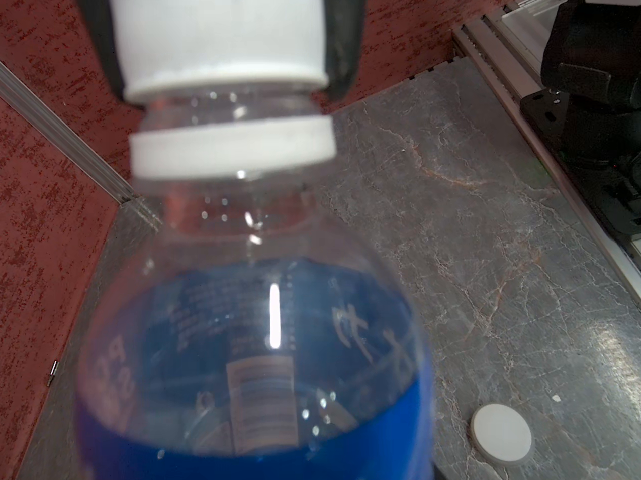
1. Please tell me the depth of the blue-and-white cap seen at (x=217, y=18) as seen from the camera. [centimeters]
4.1 centimetres.
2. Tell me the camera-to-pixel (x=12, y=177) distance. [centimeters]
52.7 centimetres.
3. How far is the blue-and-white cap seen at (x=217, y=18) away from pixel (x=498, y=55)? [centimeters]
58.8 centimetres.
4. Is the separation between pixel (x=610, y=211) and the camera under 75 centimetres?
Yes.
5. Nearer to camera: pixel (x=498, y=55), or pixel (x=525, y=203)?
Pixel (x=525, y=203).
